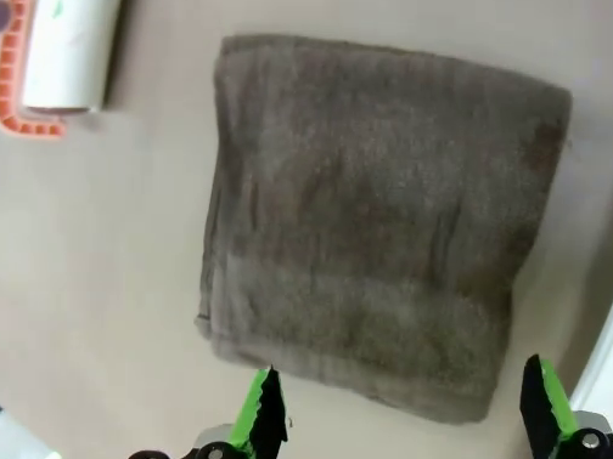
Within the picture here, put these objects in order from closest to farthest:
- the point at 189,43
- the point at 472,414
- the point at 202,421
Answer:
the point at 472,414
the point at 189,43
the point at 202,421

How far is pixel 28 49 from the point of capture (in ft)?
0.637

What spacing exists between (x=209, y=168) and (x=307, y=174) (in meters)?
0.060

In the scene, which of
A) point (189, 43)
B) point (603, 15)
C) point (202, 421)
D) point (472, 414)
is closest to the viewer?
point (603, 15)

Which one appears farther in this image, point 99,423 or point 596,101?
point 99,423

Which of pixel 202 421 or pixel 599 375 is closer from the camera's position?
pixel 599 375

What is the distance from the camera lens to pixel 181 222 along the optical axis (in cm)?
24.1

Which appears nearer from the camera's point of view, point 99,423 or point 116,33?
point 116,33

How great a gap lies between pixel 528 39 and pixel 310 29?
99mm

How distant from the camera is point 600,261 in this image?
0.540ft

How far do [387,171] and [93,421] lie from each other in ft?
1.016

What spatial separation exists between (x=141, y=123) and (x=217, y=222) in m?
0.081

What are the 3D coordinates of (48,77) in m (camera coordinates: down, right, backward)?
(-0.080, -0.134, -0.195)

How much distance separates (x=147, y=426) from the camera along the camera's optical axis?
0.289 meters

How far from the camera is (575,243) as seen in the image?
168 mm

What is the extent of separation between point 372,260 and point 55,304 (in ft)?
0.827

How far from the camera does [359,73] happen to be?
0.177 metres

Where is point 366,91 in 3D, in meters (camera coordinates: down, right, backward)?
(-0.058, 0.025, -0.179)

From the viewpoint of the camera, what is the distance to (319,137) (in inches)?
7.53

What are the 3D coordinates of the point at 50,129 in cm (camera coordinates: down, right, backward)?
(-5.7, -14.3, -21.6)

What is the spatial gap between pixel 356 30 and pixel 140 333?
22.1 centimetres

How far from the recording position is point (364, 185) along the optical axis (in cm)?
18.8

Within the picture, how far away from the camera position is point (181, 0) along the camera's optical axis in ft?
0.718
